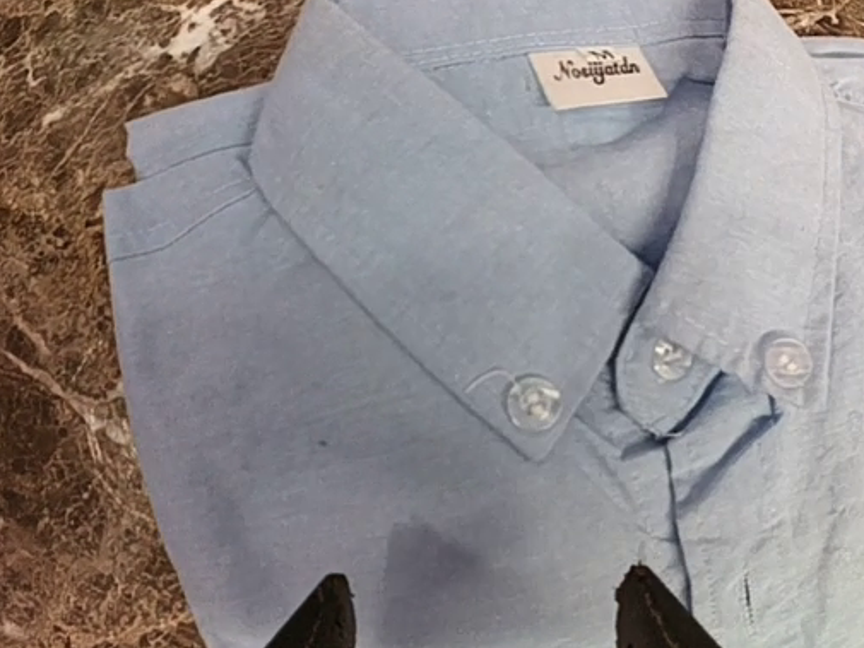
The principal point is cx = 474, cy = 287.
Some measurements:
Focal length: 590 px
Prompt: How would the fingertips need to move, in meters along the camera axes x right, y down, z forward, to reach the button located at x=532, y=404? Give x, y, z.
Response: [0.010, -0.029, 0.031]

